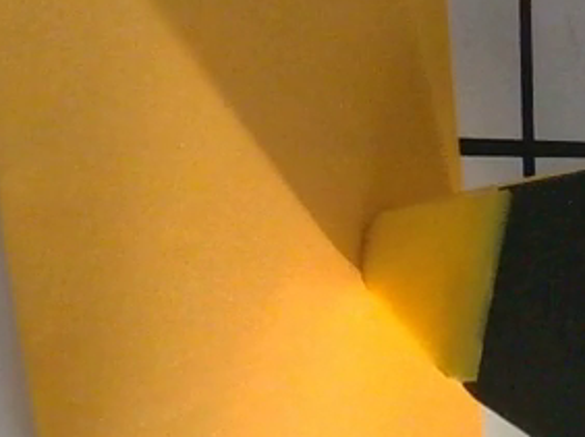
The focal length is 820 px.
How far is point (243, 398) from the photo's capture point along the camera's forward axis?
0.493ft

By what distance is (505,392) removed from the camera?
0.434 ft

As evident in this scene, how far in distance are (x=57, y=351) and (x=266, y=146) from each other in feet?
0.175

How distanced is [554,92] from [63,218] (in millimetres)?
121

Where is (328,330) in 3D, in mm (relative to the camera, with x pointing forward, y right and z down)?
(161, 7, 22)

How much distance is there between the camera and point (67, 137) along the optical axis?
13.6 cm

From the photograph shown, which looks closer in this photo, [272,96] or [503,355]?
[503,355]

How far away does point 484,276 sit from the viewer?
0.133 metres

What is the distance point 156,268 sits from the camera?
0.143 m

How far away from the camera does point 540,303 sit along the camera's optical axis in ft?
0.423

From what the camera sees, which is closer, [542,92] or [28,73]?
[28,73]

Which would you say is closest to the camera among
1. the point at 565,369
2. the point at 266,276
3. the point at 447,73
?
the point at 565,369

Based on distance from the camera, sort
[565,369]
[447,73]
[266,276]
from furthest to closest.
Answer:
1. [447,73]
2. [266,276]
3. [565,369]

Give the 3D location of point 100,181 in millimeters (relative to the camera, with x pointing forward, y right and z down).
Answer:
(139, -32, -6)

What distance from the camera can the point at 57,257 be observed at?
134 mm

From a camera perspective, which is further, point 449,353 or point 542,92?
point 542,92

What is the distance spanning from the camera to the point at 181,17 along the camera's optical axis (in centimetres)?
14.8

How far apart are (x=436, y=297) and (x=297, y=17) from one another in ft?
0.196

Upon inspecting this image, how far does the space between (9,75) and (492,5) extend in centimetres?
10.7

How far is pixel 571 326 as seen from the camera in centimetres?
12.7

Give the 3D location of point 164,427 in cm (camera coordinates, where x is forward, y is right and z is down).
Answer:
(14.2, -2.2, 3.7)

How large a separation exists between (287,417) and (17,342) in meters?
0.053

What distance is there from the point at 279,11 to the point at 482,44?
52mm
